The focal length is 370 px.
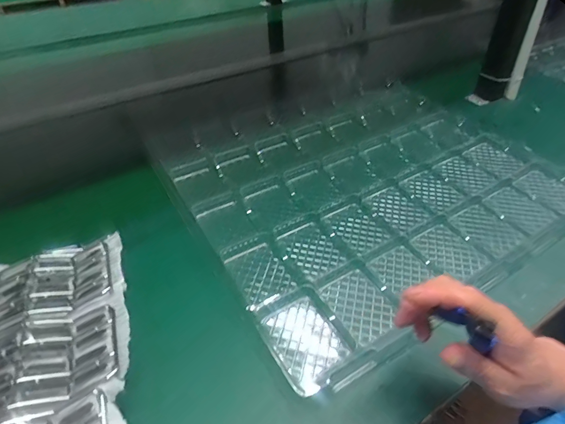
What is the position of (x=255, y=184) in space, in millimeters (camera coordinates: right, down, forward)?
(-39, -40, 562)

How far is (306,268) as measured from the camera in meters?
0.452

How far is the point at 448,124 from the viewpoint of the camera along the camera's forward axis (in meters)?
0.618

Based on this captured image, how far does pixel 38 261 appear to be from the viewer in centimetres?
43.6

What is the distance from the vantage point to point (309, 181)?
1.866ft

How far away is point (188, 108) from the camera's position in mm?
1511

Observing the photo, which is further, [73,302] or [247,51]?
[247,51]

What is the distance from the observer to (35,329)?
0.366 m

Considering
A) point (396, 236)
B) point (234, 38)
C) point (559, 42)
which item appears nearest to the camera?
point (396, 236)

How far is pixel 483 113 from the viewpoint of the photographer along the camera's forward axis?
60.0cm

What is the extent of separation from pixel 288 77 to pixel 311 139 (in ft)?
2.785

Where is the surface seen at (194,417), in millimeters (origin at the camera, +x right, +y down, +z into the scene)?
(-79, 188, 347)

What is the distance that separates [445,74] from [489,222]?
0.770 m

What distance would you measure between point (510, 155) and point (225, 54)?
112.1 centimetres

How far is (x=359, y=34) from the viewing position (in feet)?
4.992

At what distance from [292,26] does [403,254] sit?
41.91 inches

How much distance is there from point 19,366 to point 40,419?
55mm

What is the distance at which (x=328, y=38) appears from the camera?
1.357 m

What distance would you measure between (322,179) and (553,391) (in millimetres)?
387

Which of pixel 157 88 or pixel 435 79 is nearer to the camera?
pixel 435 79

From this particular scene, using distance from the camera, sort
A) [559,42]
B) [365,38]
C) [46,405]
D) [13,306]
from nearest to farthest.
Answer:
[46,405] → [13,306] → [559,42] → [365,38]

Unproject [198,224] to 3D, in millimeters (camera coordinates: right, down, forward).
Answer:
(-108, 16, 498)

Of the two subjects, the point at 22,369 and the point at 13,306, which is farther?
the point at 13,306
